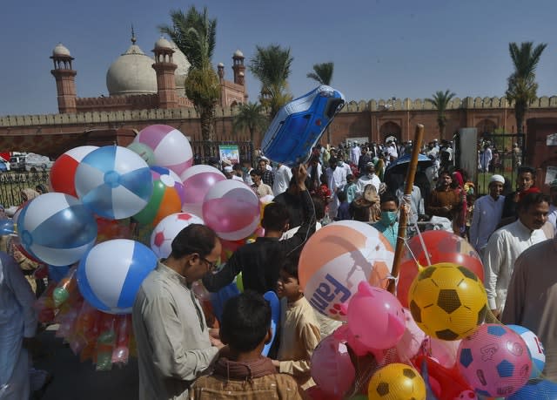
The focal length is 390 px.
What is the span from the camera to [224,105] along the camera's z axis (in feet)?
120

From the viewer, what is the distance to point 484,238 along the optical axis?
4770mm

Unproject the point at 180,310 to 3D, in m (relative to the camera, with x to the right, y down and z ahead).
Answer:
(-0.48, 0.54, 1.89)

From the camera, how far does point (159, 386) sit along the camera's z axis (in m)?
1.90

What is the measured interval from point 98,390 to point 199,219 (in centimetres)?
193

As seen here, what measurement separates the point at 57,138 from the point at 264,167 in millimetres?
4211

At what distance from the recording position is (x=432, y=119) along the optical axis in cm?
3100

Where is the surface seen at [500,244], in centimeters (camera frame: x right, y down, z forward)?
(170, 34, 297)

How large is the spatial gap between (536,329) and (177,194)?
2.90 meters

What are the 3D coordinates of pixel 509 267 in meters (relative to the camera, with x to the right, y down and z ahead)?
(1.78, 0.52, 2.99)

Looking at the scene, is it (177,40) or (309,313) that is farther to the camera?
(177,40)

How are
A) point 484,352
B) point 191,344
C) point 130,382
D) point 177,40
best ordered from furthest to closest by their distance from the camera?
1. point 177,40
2. point 130,382
3. point 191,344
4. point 484,352

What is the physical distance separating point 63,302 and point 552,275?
3.40 m

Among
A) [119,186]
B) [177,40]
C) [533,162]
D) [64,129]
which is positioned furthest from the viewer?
[64,129]

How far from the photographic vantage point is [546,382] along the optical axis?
67.3 inches

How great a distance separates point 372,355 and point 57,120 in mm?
34027

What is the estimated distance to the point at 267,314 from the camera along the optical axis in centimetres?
171

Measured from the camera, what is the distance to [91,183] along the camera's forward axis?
2.87m

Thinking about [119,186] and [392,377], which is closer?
[392,377]

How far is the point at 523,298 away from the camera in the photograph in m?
2.43

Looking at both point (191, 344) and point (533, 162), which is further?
point (533, 162)

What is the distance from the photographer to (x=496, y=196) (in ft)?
15.7

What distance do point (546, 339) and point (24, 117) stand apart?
36731 mm
